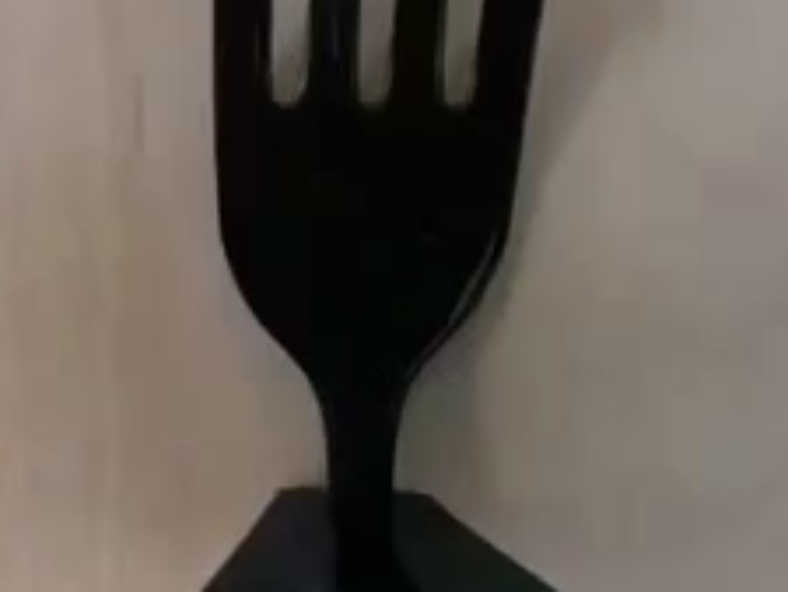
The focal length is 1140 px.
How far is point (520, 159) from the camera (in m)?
0.096
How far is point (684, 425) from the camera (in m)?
0.104
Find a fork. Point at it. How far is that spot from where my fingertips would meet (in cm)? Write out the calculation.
Where the fingertips would meet: at (364, 547), depth ~ 11.0 cm
Fork: at (365, 183), depth ~ 9.5 cm
Forward = object depth - fingertip depth = 9.5 - 11.0 = -1.5 cm
Right of the fingertips ~ -0.1 cm
Down from the fingertips ~ -3.3 cm
Total distance = sqrt(forward**2 + right**2 + down**2) = sqrt((-1.5)**2 + (-0.1)**2 + (-3.3)**2) = 3.6 cm
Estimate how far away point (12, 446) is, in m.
0.105
